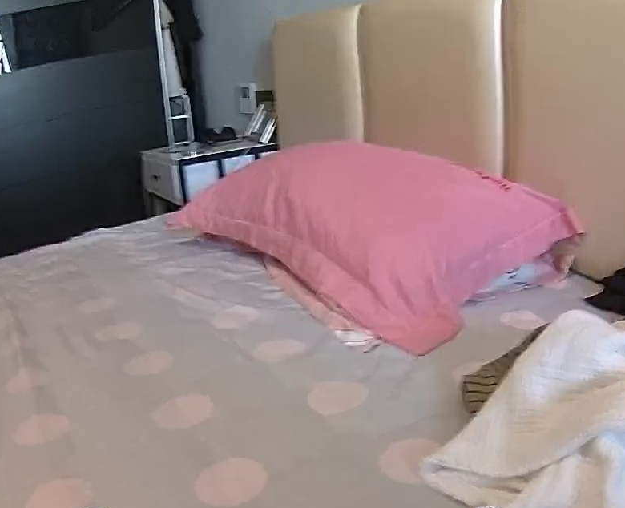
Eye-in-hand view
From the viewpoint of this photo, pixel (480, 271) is 87.0 centimetres away.
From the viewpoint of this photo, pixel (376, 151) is 108.3 centimetres away.
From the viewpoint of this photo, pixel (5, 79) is 198.6 centimetres away.
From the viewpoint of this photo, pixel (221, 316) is 89.8 centimetres away.
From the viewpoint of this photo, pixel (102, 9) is 210.8 centimetres away.
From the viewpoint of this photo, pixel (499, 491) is 46.2 centimetres away.
